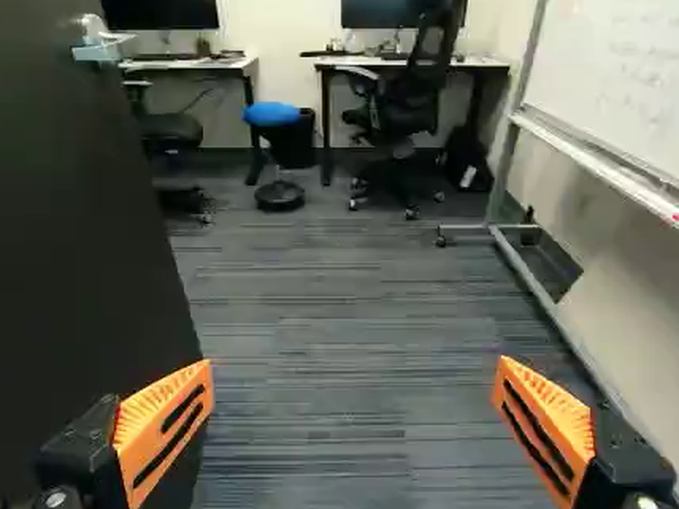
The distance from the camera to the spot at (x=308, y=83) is 2.96 m.
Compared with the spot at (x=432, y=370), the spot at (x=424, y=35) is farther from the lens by 0.56 m.
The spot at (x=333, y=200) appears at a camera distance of 2.56 m.
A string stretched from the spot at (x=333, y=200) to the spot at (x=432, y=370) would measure 1.52 m.
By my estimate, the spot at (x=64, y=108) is 0.56 m from the camera.
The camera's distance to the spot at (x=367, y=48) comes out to 2.80 m.
